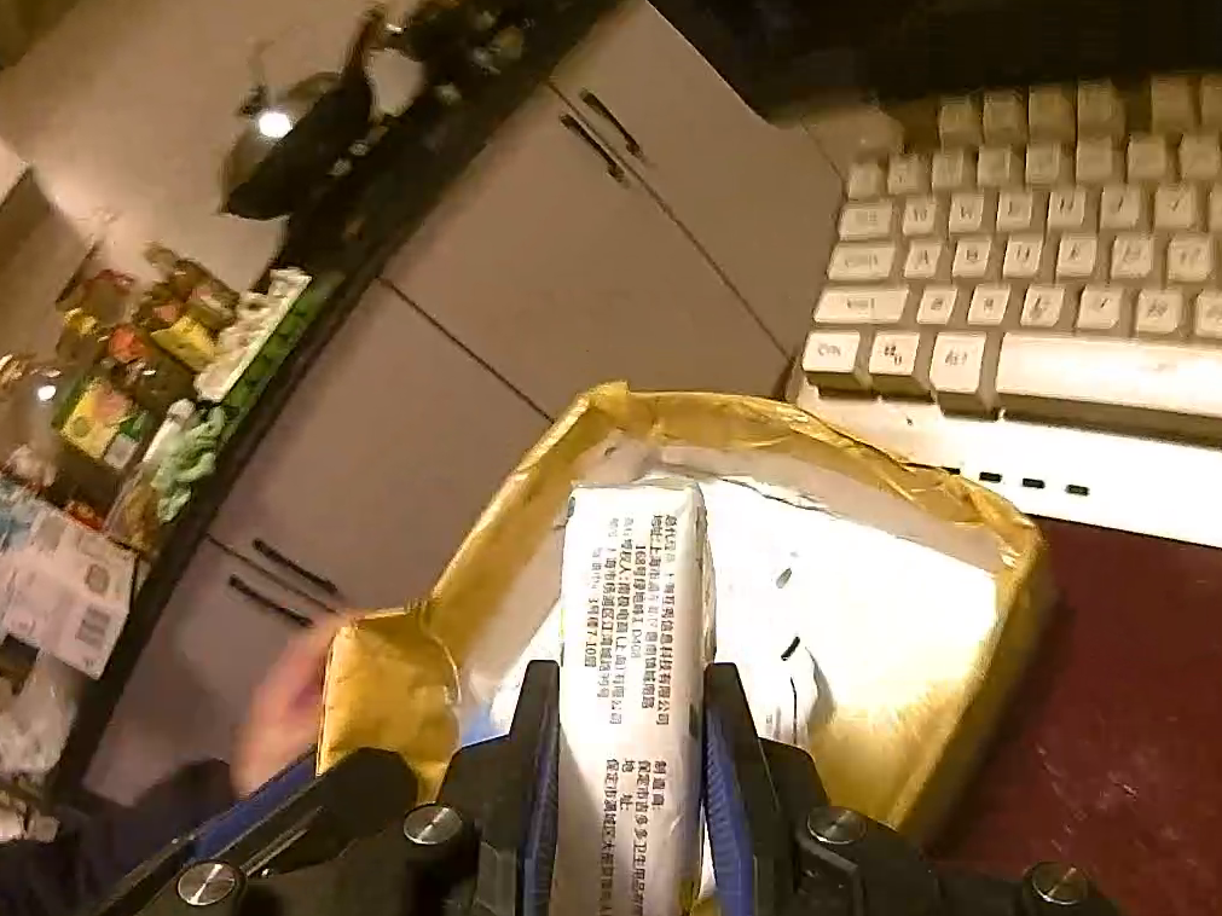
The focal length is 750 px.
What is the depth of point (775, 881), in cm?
7.3
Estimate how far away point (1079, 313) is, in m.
0.186
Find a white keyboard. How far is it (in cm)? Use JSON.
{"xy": [1180, 287], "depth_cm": 16.2}
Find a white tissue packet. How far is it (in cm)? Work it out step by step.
Pixel: (636, 637)
Edge pixels: (559, 717), (701, 723)
Span in the image = √((701 − 559)² + (723 − 717)²) = 142 px
True span ≈ 2.1 cm
Distance from the camera = focal length × true span / span in the image = 750 × 2.1 / 142 = 11.1 cm
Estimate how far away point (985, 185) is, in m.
0.220
